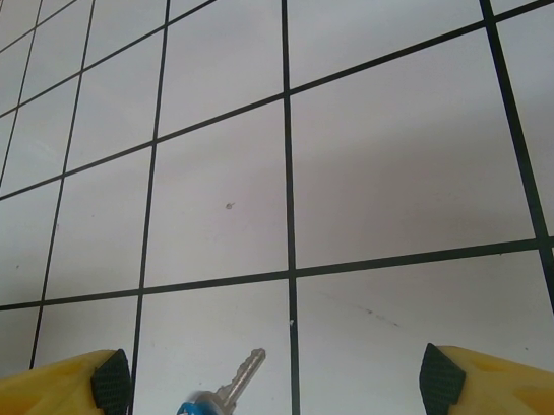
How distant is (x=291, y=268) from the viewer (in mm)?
189

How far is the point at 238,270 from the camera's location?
0.666 ft

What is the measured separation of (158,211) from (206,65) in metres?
0.102

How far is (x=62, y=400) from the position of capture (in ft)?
0.212

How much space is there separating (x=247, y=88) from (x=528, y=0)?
14.1 centimetres

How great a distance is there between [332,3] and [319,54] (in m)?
0.032

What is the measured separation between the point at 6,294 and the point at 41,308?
0.051 metres

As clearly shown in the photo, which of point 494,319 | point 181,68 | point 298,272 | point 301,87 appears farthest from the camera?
point 181,68

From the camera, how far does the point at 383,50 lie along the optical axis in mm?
201

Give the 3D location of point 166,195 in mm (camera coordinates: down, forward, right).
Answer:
(-7, 246, -68)

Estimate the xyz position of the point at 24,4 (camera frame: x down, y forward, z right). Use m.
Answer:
(-0.237, 0.463, -0.294)

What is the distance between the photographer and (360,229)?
0.178m

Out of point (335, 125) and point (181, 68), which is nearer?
point (335, 125)

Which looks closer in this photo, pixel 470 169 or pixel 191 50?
pixel 470 169

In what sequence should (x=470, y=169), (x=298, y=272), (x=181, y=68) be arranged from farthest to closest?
(x=181, y=68) > (x=298, y=272) > (x=470, y=169)

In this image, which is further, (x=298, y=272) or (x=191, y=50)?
(x=191, y=50)

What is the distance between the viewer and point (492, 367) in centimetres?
7.6

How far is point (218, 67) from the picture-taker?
0.849ft

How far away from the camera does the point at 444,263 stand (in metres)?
0.157

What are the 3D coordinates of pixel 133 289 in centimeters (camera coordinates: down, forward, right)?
(4.9, 23.6, -8.6)

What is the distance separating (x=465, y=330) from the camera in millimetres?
146

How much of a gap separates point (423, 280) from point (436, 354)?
0.252 feet

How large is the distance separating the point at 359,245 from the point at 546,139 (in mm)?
81
